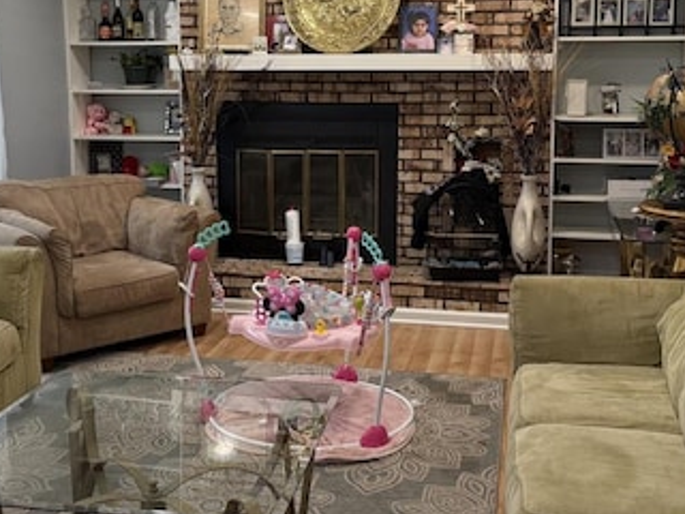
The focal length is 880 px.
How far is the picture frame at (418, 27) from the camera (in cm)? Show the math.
Edge pixels: (419, 2), (419, 52)
True size ~ 30.5 cm
Size in the image = 52 - 2 = 50 px
Distance from the camera = focal length * true size / size in the image = 880 * 30.5 / 50 = 536.8 cm
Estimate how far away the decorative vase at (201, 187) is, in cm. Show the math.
Edge pixels: (190, 168), (206, 212)
True size ~ 28.9 cm
Size in the image = sqrt((206 - 190)**2 + (212 - 168)**2) = 47 px
Distance from the camera = focal length * true size / size in the image = 880 * 28.9 / 47 = 541.1 cm
